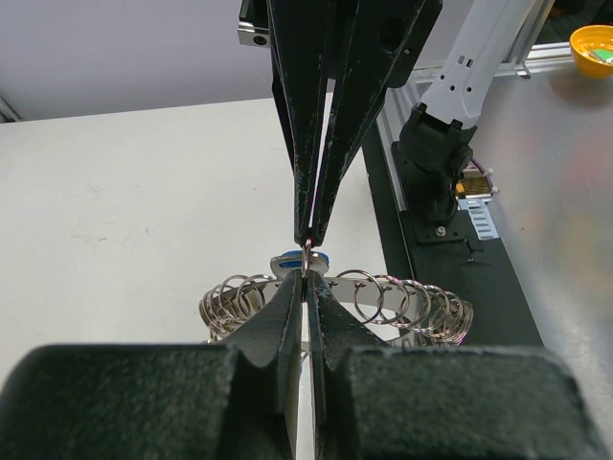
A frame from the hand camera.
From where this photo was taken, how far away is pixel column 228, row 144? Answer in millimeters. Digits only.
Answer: 653
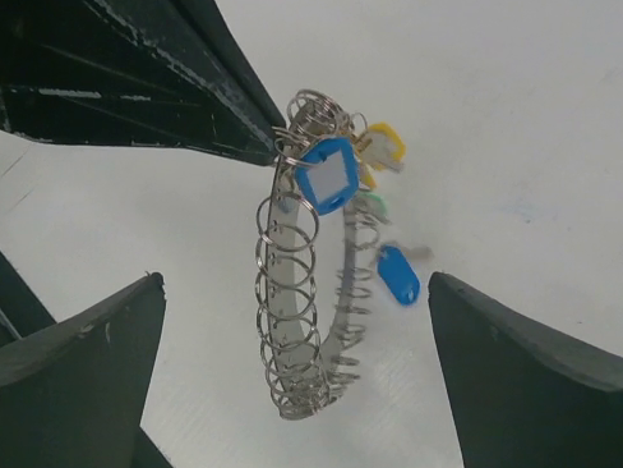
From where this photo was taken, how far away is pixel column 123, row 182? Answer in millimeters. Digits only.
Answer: 441
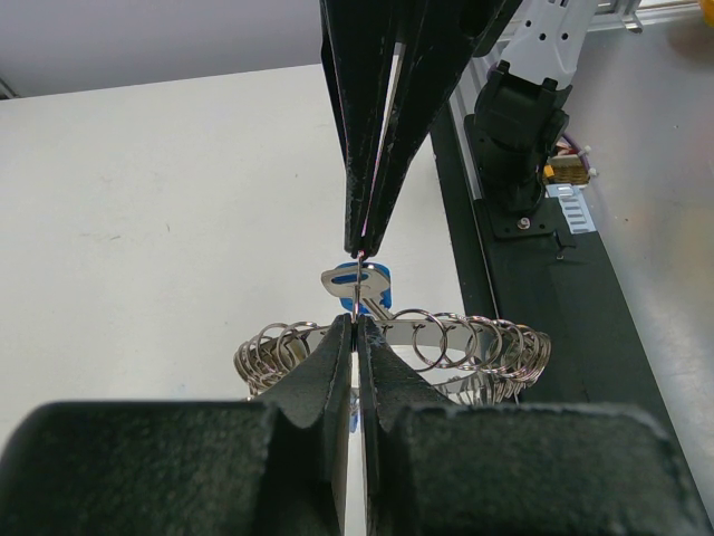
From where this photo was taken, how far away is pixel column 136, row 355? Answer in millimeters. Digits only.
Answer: 467
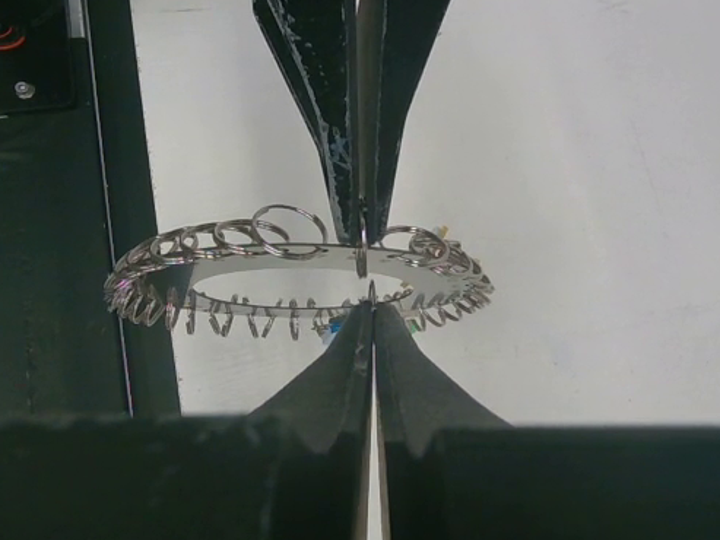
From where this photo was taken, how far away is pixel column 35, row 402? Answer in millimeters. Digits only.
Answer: 406
